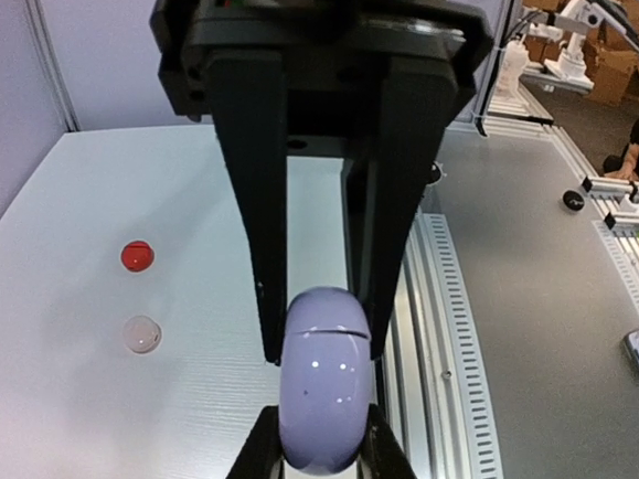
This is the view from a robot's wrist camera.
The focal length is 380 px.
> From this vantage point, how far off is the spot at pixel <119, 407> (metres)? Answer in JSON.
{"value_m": 0.381}
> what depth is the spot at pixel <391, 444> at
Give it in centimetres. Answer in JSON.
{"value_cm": 7.4}
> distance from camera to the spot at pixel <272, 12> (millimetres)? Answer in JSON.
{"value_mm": 83}
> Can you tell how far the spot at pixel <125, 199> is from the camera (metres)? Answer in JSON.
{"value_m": 0.619}
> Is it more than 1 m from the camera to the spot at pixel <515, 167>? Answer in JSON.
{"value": false}
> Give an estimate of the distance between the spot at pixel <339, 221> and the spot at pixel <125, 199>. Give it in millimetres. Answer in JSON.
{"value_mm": 387}
